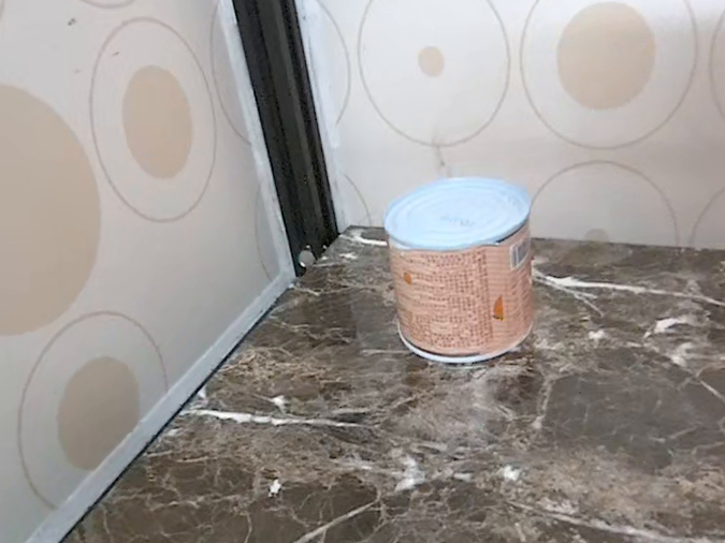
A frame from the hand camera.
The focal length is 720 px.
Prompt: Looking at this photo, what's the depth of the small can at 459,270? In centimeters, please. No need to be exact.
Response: 34 centimetres

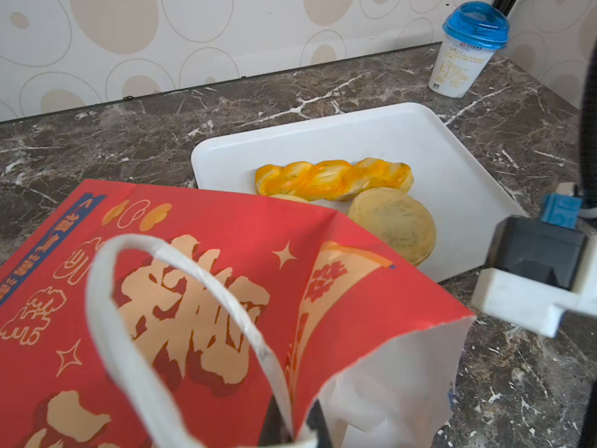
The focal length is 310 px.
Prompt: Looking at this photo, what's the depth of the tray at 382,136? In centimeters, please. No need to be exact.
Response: 48 centimetres

